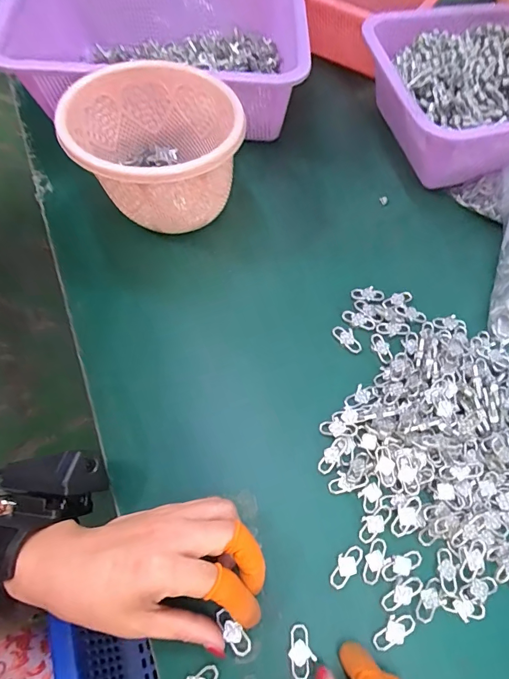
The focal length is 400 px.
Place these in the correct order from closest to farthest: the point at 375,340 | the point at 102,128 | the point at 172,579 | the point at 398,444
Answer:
1. the point at 172,579
2. the point at 398,444
3. the point at 375,340
4. the point at 102,128

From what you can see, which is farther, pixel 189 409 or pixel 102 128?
pixel 102 128

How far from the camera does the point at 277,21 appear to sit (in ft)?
1.847

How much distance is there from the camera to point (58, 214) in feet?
1.519

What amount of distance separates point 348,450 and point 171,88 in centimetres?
37.2

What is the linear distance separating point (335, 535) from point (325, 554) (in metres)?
0.016

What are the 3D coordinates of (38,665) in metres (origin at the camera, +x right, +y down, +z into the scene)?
(-0.145, 0.225, 0.260)

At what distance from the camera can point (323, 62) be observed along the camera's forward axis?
563mm

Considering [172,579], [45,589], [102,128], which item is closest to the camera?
[172,579]

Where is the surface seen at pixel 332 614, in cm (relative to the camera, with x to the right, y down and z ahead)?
(5.3, 18.8, 23.4)

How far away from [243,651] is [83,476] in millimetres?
157

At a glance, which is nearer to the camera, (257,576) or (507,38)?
(257,576)

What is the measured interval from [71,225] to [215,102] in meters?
0.184

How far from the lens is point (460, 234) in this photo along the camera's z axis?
0.439m

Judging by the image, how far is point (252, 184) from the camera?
0.475 meters

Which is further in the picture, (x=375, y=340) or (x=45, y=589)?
(x=375, y=340)

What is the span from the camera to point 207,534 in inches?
9.20

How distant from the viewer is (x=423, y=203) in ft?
1.515

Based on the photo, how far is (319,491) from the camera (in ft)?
0.930

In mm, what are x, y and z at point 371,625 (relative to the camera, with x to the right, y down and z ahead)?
(79, 194, 228)

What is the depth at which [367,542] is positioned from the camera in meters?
0.258

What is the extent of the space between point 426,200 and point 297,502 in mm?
373

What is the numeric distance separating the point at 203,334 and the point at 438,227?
286 mm
